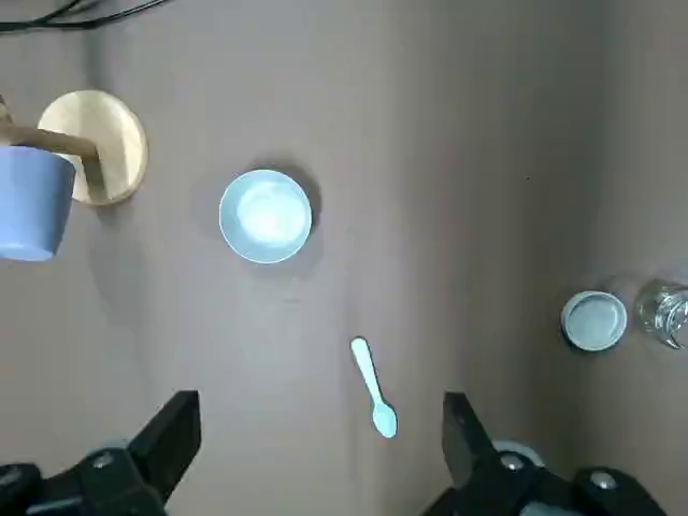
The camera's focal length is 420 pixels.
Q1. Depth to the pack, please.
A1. No pack in view, so I can't say.

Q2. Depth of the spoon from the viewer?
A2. 61.1 centimeters, roughly.

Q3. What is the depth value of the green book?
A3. I can't find the green book in this picture.

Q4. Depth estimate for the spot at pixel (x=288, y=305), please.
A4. That's 59.7 centimeters.

